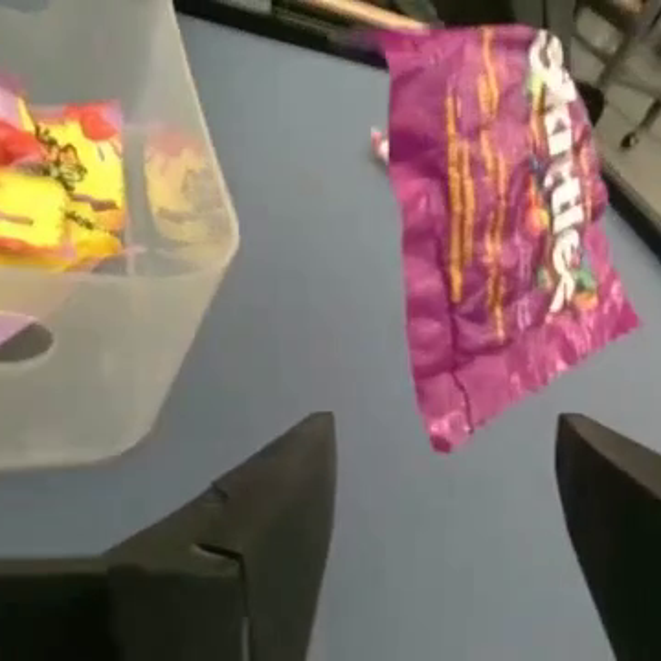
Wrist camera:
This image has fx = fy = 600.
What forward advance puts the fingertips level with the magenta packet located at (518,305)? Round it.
around 1 cm
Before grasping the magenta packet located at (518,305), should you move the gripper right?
yes
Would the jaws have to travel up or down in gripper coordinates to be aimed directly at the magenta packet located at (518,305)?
up
